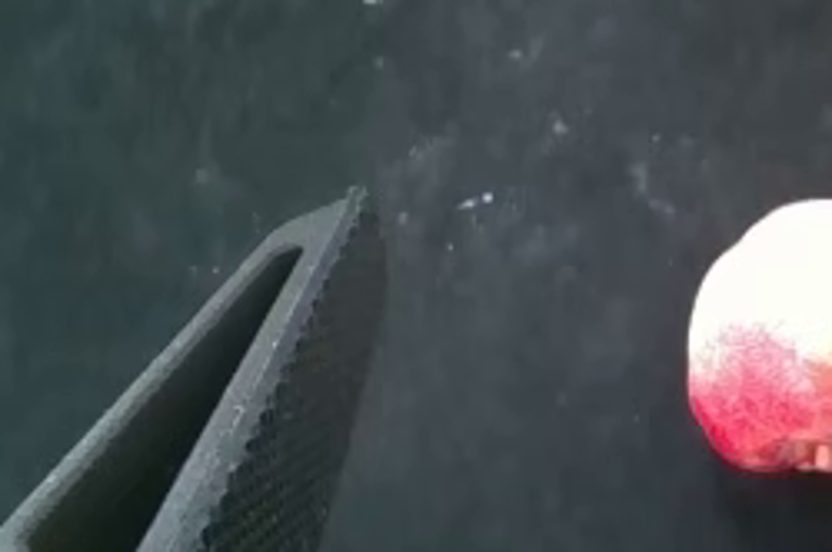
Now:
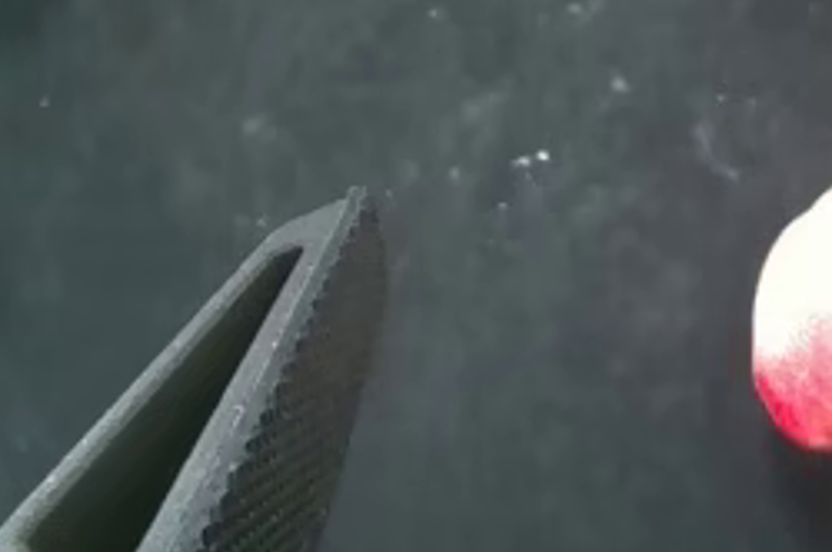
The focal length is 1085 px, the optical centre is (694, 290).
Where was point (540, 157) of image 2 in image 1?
[485, 200]
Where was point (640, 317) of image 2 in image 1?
[583, 349]
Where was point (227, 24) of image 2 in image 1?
[179, 78]
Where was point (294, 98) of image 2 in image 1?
[245, 147]
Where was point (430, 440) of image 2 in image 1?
[383, 475]
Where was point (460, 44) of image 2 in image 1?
[406, 92]
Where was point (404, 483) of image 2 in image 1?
[358, 518]
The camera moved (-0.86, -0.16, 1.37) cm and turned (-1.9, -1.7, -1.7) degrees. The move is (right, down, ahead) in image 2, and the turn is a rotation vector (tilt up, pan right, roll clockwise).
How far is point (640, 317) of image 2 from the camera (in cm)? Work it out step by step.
Same point in image 1: (583, 349)
Lens distortion: small
Without the rotation = (583, 349) rotated by (1.9, 1.7, 1.7) degrees = (614, 310)
Shift in x = 614 - 640 = -26 px
Pixels from centre = 614 - 694 = -80 px
Depth = (focal length * move right - pixels from centre * move ahead) / shift = (1085 * (-0.86) - (-80) * 1.37) / (-26) = (-933.1 - (-109.6)) / (-26) = -823.5 / (-26) = 31.7 cm
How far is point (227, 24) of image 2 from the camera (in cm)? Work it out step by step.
Same point in image 1: (179, 78)
Lens distortion: small
Without the rotation = (179, 78) rotated by (1.9, 1.7, 1.7) degrees = (221, 29)
Shift in x = 221 - 227 = -6 px, too small to triangulate
Estimated depth ≈ 38.5 cm
